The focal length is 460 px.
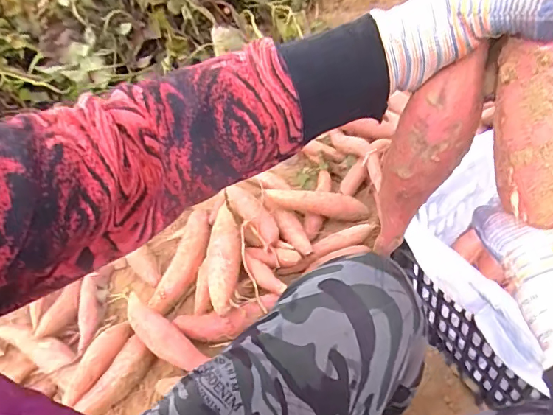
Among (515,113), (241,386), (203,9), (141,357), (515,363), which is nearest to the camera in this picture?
(515,113)

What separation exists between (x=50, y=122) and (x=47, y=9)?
4.373ft

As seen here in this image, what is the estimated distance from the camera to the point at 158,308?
0.88m

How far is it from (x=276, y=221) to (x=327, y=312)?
1.863 feet

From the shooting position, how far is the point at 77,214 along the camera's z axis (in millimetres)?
289

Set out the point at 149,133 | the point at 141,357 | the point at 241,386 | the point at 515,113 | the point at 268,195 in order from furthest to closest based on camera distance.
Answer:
1. the point at 268,195
2. the point at 141,357
3. the point at 241,386
4. the point at 149,133
5. the point at 515,113

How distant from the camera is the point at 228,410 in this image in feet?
1.25

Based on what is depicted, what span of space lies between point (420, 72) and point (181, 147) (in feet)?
0.58

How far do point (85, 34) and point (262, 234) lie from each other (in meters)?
0.85

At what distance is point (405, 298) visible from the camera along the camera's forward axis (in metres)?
0.36

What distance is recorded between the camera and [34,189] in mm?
265

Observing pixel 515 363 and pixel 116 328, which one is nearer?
pixel 515 363

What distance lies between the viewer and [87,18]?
1.40 metres

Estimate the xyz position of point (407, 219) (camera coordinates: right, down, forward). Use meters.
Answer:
(0.114, 0.011, 0.395)

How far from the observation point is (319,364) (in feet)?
1.15

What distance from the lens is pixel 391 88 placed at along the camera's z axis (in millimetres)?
347

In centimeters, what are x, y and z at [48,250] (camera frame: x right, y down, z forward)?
(-12.8, 2.6, 27.6)

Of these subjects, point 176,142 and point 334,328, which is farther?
point 334,328

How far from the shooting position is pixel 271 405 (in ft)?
1.19

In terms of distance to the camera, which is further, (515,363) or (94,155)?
(515,363)

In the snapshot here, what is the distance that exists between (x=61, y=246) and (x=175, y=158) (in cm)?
8.8

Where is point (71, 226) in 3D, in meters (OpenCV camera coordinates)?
(-0.119, 0.013, 0.286)

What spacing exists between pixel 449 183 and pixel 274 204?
37.6 cm
